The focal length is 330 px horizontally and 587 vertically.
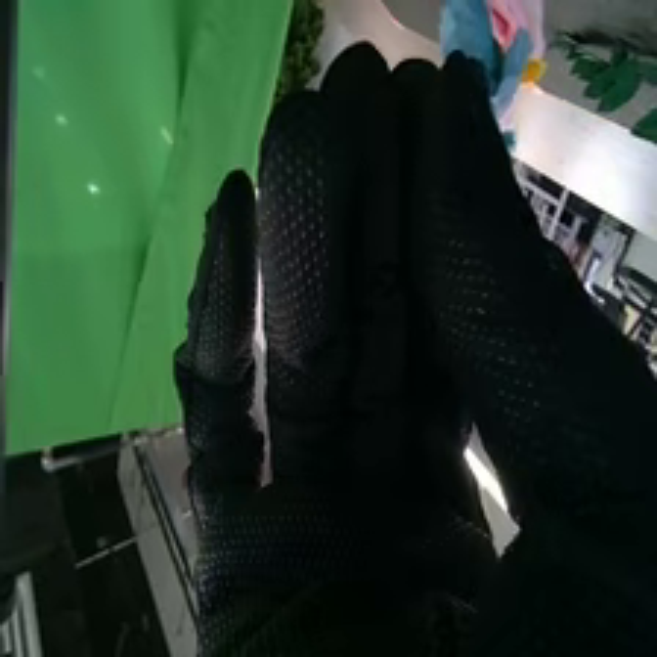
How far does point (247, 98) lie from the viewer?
1199 mm

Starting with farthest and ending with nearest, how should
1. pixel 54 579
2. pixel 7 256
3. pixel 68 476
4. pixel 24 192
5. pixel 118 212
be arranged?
pixel 68 476
pixel 54 579
pixel 118 212
pixel 24 192
pixel 7 256

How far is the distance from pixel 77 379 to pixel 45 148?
453 mm

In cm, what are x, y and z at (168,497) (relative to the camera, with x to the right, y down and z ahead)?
(-118.7, 70.3, 240.4)

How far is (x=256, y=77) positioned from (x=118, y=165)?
483mm

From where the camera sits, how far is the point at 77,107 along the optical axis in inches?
35.68

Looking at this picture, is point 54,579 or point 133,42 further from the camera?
point 54,579

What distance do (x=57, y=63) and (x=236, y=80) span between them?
1.622ft

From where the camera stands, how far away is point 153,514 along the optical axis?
2.432m

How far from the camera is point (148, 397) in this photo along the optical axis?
1311mm

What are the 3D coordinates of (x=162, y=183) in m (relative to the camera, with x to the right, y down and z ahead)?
(-0.567, -0.270, 1.109)

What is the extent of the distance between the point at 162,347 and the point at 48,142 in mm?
528

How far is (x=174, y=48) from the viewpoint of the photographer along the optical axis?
1.009m

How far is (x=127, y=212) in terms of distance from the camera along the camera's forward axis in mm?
1070

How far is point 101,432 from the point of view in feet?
4.036

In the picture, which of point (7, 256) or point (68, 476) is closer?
point (7, 256)

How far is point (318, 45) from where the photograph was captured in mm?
2593

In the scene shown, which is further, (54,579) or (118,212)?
(54,579)

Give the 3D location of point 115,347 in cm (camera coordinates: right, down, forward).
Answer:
(-77.2, 4.3, 117.8)

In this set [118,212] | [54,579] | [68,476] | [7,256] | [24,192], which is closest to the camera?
[7,256]

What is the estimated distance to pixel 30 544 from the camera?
5.686 feet

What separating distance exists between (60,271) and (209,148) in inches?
19.80

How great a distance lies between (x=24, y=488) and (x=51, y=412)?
44.52 inches
